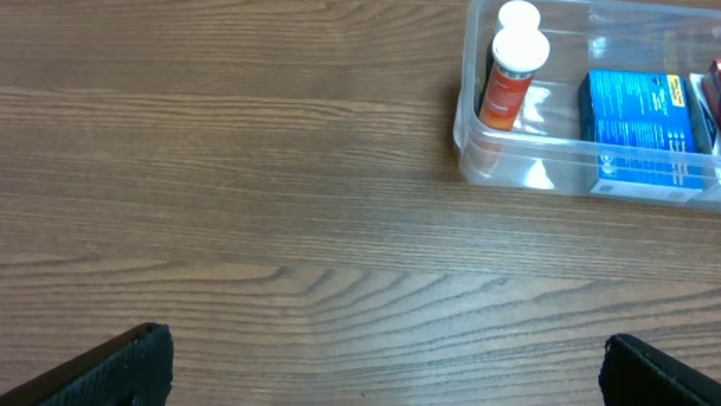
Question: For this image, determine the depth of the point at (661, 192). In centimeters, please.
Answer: About 33.8 cm from the camera.

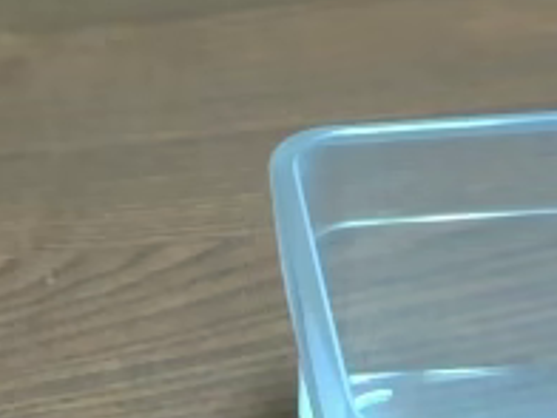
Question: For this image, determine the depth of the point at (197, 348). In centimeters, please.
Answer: About 35.0 cm from the camera.

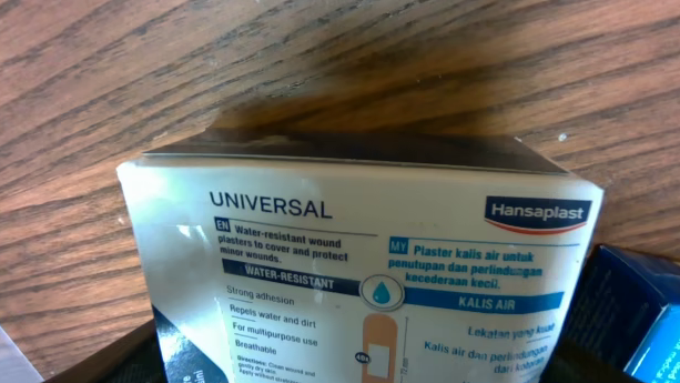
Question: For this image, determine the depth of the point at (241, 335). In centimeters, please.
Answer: About 6.8 cm from the camera.

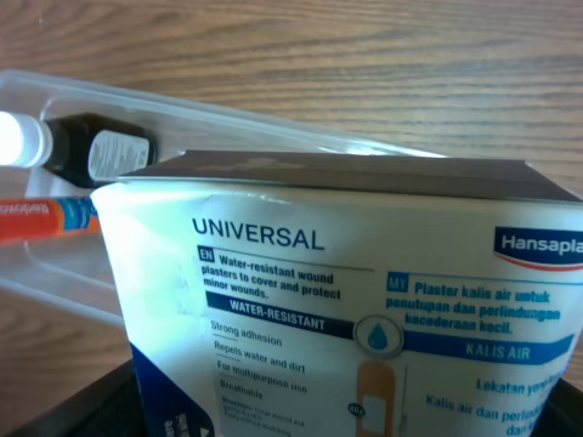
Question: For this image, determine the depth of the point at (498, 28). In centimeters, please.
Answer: About 26.1 cm from the camera.

